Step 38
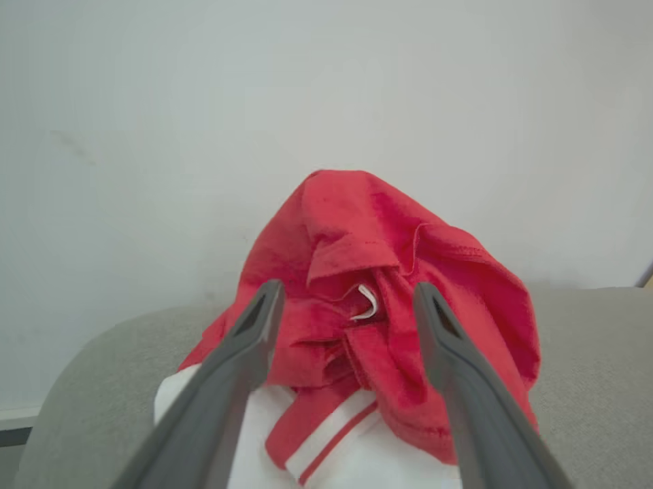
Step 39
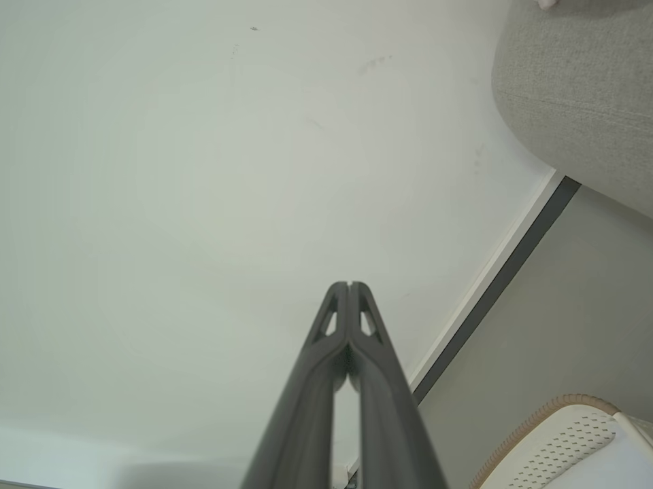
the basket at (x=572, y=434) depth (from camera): 36 centimeters
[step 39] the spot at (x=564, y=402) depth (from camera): 34 centimeters
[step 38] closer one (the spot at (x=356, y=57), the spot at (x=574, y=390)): the spot at (x=574, y=390)
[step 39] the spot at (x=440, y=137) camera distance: 54 centimeters
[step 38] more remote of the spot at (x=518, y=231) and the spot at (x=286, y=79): the spot at (x=518, y=231)
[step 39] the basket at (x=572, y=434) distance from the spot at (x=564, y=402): 7 centimeters
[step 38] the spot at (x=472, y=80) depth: 41 centimeters
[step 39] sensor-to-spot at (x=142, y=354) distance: 72 centimeters
